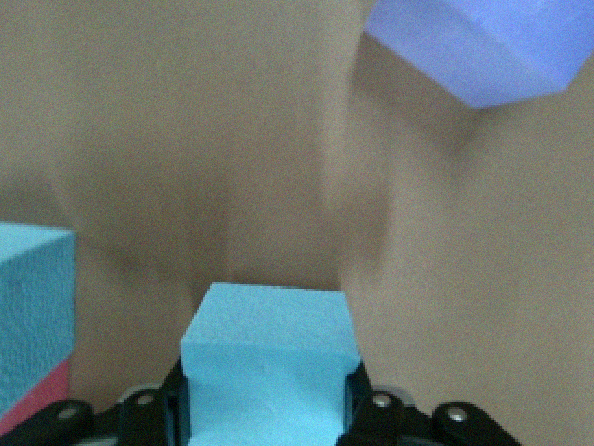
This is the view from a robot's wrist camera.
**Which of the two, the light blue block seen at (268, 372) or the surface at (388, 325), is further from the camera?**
The farther one is the surface at (388, 325).

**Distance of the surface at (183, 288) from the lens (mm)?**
That's 190 mm.

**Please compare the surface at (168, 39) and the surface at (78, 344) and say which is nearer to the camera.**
Should be the surface at (168, 39).

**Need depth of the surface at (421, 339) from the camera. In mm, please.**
Maybe 195 mm.

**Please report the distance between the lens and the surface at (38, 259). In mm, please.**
It's roughly 159 mm from the lens.

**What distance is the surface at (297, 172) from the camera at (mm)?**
I'd say 180 mm.

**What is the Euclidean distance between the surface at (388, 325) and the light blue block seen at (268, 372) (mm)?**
approx 82 mm

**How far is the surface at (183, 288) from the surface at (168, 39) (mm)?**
Roughly 110 mm.

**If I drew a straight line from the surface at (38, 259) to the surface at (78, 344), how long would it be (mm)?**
That's roughly 58 mm.

